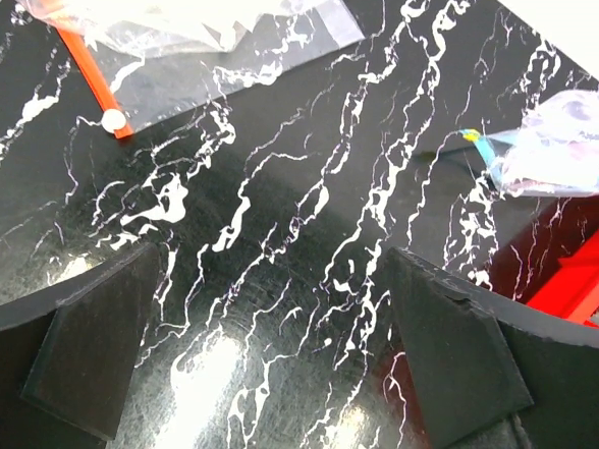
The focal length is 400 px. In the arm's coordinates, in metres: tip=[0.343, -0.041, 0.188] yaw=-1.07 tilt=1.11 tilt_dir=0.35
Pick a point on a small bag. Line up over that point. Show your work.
Small bag: pixel (560, 144)
Where the gripper would land: (209, 279)
Gap right in the image ≈ 0.309 m
Gap up in the image ≈ 0.126 m
Image right, in the arm's axes = (cos(yaw), sin(yaw)) = (cos(-1.07), sin(-1.07)) = (0.480, -0.877)
Image up, in the arm's axes = (-sin(yaw), cos(yaw)) = (0.877, 0.480)
Move = gap right · image right + gap up · image up = 0.309 · (0.480, -0.877) + 0.126 · (0.877, 0.480) = (0.259, -0.211) m
Target = tip + move = (0.343, -0.041) + (0.259, -0.211) = (0.602, -0.252) m
Distance to move = √(0.259² + (-0.211)²) = 0.334 m
Lined up before moving (within 0.02 m)? 0.334 ≥ 0.02, so no
